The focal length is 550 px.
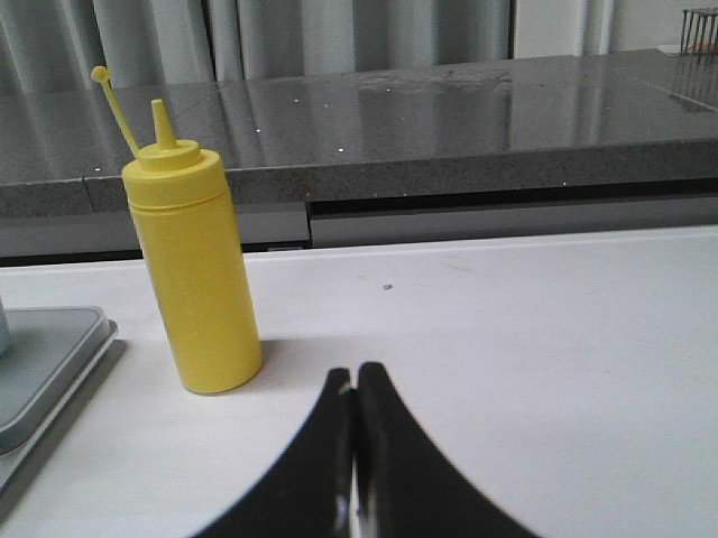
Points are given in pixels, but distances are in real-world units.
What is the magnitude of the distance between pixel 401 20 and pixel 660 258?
795mm

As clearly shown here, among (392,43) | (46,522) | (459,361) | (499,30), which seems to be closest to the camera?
(46,522)

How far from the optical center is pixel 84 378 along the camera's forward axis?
0.43 metres

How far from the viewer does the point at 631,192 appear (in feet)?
1.92

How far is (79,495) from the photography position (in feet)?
1.07

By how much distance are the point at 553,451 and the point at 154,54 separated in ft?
3.65

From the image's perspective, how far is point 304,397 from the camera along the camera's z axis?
38.8 cm

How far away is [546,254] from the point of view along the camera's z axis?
0.55 metres

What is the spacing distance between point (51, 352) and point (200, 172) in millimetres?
184

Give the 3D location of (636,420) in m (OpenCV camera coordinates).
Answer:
(0.174, 0.102, 0.345)

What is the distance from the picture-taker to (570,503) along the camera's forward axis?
297 mm

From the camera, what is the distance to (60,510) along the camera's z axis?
1.045 ft

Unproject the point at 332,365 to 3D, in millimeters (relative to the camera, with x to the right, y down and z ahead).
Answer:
(-17, 83, 418)

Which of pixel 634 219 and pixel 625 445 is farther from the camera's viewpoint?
pixel 634 219

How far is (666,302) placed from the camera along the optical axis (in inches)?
18.03

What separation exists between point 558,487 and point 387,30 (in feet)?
3.36

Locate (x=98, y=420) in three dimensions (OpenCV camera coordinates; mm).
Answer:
(-177, 114, 384)

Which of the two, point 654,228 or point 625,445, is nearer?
point 625,445

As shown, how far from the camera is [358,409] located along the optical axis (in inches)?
3.65

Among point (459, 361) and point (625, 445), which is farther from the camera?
point (459, 361)

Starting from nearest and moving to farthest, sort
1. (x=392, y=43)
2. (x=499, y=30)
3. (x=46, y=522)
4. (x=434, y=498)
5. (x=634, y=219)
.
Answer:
1. (x=434, y=498)
2. (x=46, y=522)
3. (x=634, y=219)
4. (x=499, y=30)
5. (x=392, y=43)

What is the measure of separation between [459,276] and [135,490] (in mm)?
323

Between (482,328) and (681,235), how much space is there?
10.38 inches
